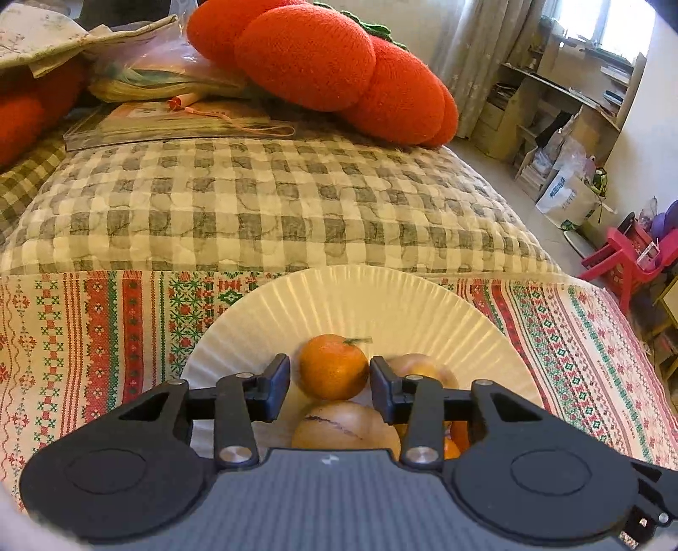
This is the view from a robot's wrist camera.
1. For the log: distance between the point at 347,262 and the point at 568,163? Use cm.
About 174 cm.
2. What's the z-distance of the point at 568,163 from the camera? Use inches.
About 48 in.
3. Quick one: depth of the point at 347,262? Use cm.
About 23 cm.
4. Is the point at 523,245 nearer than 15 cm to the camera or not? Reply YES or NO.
NO.
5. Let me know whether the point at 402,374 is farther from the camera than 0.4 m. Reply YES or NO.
NO.
